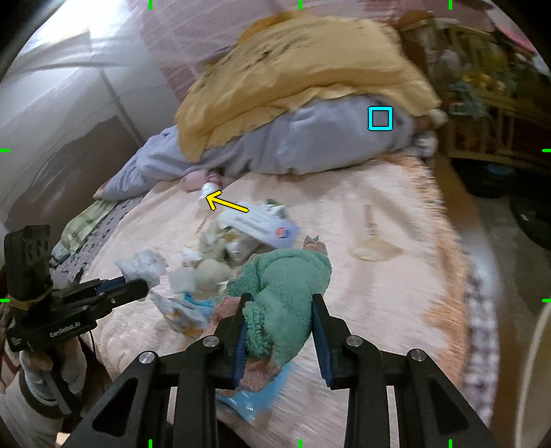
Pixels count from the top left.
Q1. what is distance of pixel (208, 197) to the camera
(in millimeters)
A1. about 513 mm

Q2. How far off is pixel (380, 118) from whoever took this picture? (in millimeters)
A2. about 324 mm

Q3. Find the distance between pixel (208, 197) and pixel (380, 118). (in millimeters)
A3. about 418 mm

